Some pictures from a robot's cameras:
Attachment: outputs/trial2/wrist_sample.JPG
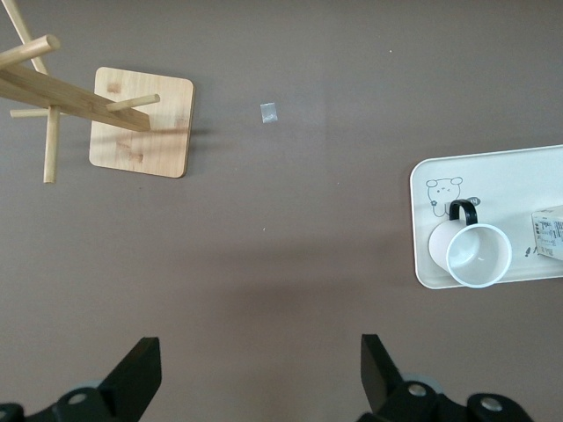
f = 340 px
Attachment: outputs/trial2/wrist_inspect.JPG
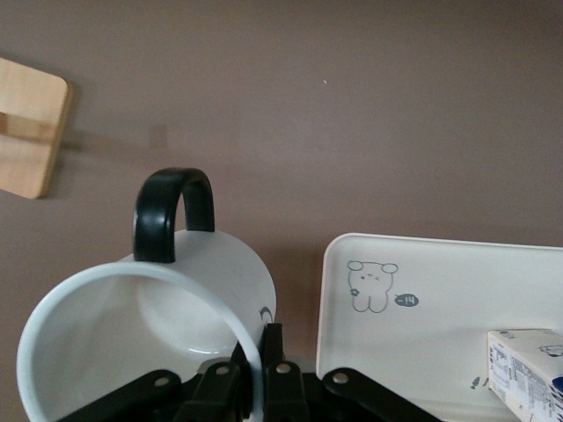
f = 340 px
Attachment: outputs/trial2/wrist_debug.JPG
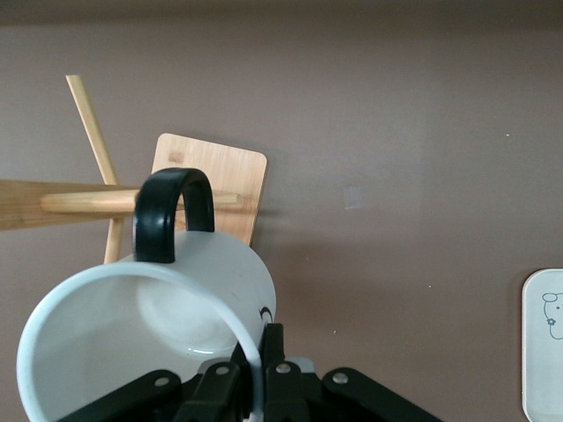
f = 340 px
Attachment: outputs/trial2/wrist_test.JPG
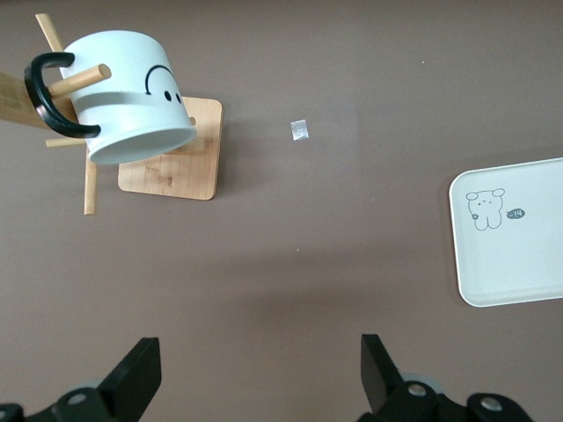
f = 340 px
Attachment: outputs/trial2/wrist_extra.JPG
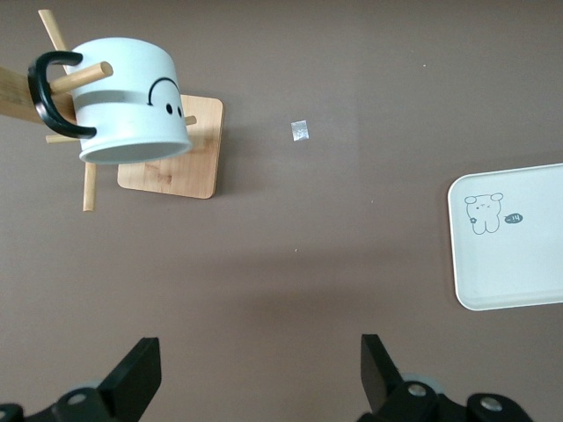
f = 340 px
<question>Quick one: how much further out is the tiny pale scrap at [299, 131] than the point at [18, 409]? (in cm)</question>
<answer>~43.9cm</answer>
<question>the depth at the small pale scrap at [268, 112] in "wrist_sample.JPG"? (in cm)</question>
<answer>~55.2cm</answer>
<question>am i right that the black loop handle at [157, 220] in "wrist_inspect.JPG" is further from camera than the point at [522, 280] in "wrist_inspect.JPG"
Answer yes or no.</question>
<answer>no</answer>
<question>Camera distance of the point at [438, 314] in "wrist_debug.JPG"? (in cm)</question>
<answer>~46.3cm</answer>
